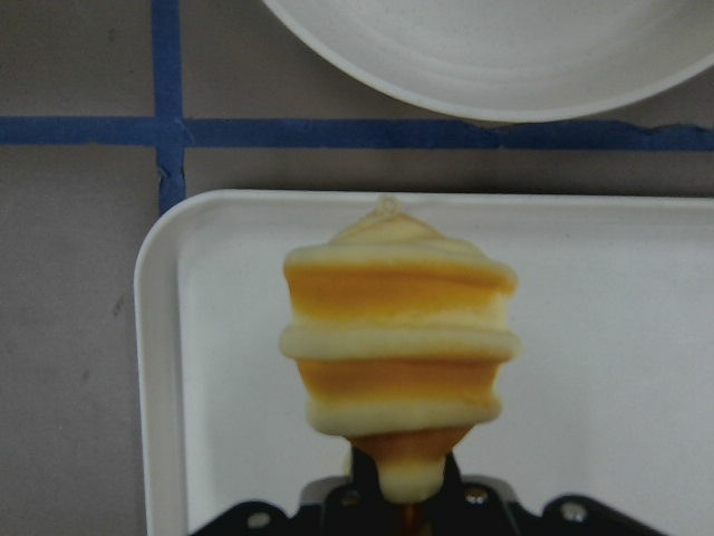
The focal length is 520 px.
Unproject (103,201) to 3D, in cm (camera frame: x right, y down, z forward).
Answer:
(-9.4, -2.4, 19.1)

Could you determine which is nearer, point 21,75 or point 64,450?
point 21,75

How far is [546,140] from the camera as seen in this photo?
0.589ft

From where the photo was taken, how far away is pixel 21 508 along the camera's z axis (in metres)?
0.21

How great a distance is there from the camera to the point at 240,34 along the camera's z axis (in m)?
0.18

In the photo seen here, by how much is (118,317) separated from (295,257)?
0.350 ft

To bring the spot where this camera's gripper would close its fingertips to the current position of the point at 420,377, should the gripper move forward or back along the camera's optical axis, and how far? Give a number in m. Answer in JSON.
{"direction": "back", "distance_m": 0.043}

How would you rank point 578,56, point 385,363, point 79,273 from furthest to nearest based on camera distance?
point 79,273, point 578,56, point 385,363

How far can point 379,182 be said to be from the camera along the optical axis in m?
0.18

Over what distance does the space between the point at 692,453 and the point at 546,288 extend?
0.09 m

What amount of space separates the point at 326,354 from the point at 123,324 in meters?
0.12

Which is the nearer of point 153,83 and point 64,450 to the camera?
point 153,83

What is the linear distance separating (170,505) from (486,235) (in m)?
0.16

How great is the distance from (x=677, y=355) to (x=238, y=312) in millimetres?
161

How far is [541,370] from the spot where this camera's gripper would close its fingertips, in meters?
0.07

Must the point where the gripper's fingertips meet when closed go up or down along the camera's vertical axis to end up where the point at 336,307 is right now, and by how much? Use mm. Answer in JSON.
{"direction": "up", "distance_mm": 48}

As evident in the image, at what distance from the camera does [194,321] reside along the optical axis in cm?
19.3

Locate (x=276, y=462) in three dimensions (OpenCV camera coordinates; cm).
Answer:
(-3.2, 7.5, 20.1)

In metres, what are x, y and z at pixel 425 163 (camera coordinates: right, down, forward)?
(0.023, -0.037, 0.183)

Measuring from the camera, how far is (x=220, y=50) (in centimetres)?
18.0

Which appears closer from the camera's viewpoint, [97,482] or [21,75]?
[21,75]

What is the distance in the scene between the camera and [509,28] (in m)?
0.17

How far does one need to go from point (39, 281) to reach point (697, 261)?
0.24 m

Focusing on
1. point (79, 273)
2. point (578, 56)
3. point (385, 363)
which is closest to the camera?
point (385, 363)

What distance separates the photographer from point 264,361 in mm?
194

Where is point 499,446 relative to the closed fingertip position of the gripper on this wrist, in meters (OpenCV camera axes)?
(0.041, 0.010, 0.036)

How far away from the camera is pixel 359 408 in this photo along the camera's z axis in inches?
4.61
